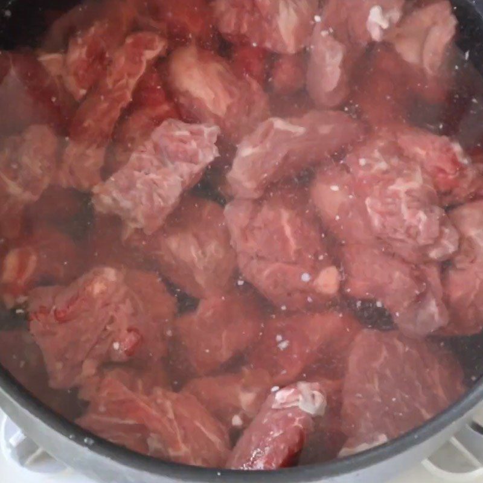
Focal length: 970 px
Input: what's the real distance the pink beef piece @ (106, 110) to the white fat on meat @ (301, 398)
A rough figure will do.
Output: 17 cm
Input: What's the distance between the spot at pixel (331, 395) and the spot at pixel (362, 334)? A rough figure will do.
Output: 3 cm
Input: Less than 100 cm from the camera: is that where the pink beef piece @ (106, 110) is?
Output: yes
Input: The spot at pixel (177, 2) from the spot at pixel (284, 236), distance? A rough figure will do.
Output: 14 cm
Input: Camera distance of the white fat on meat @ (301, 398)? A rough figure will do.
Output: 42 cm
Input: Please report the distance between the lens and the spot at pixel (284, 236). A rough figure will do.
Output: 46 cm
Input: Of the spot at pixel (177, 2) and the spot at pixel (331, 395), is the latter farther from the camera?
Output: no
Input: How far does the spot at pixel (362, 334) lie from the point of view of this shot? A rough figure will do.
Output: 44 cm
